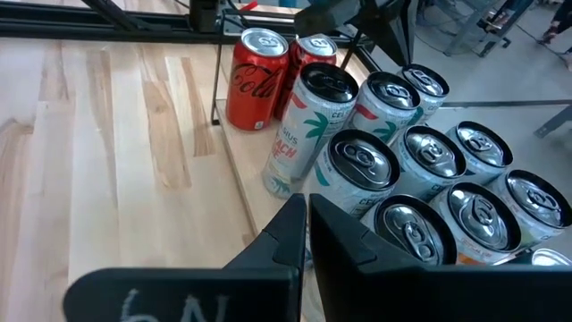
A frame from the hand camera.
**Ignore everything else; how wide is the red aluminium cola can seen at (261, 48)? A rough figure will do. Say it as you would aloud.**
Six centimetres.

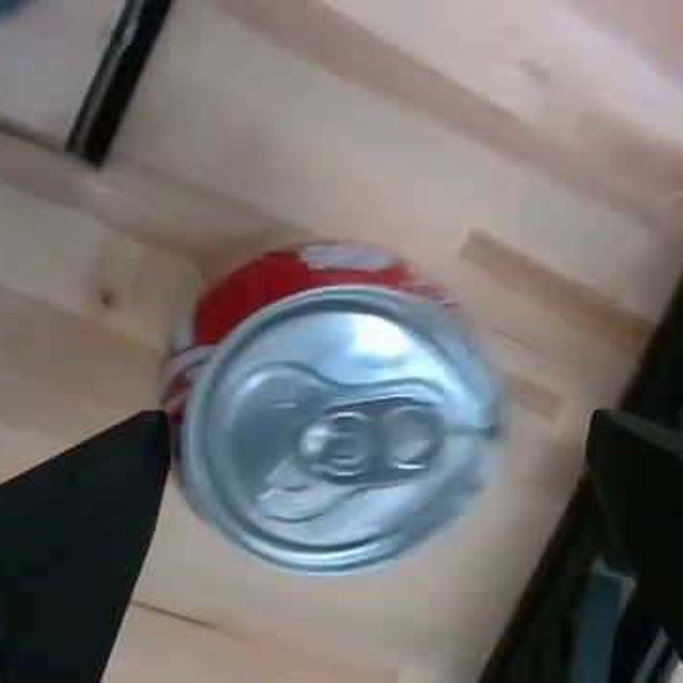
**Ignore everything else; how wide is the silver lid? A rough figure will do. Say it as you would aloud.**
Five centimetres.

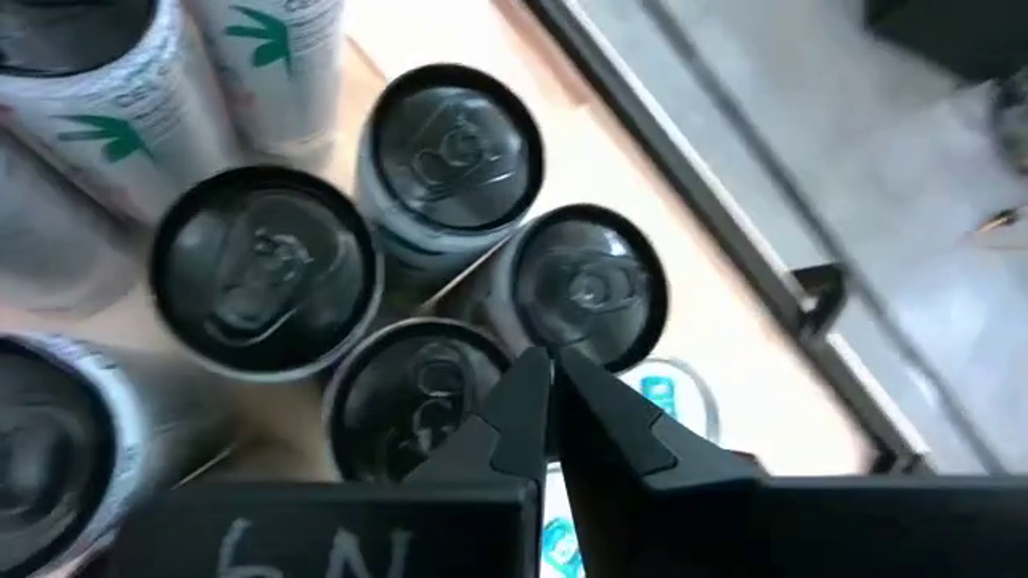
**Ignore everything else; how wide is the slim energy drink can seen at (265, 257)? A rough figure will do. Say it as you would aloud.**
Six centimetres.

